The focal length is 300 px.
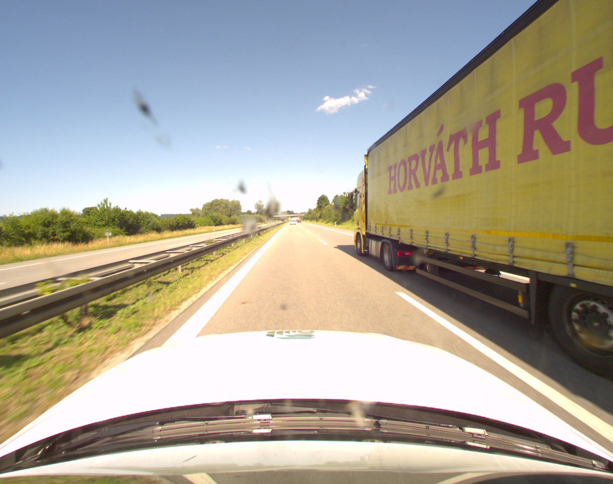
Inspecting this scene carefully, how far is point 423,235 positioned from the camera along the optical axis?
255 inches

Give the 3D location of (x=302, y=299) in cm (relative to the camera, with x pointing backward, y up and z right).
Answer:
(-591, -108, -8)

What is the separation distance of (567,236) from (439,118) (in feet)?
11.2

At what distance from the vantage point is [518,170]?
3.83 meters

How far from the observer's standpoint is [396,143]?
316 inches

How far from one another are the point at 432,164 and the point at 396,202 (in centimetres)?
199

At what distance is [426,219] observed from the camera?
637 cm

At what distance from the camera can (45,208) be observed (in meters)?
28.6

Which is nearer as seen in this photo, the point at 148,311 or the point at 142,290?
the point at 148,311

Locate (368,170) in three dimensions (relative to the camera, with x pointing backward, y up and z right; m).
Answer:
(-10.96, 2.60, 2.27)

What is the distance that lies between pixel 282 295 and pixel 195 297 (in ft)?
5.76

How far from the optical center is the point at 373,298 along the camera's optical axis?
5.88m

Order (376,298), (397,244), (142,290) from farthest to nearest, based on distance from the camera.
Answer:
(397,244) > (142,290) > (376,298)

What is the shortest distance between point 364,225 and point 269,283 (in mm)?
5629

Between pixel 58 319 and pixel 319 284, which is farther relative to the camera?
pixel 319 284

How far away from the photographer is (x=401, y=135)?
7.60 metres

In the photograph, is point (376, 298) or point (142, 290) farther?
point (142, 290)

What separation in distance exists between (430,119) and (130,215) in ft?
152

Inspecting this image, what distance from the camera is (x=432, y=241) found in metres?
6.05

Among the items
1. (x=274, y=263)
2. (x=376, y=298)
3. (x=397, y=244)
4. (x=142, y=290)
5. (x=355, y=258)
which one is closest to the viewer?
(x=376, y=298)

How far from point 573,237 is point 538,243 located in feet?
1.34

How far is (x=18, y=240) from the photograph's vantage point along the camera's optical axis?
27988mm

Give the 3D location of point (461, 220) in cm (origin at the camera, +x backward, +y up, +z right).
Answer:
(-510, 37, 255)
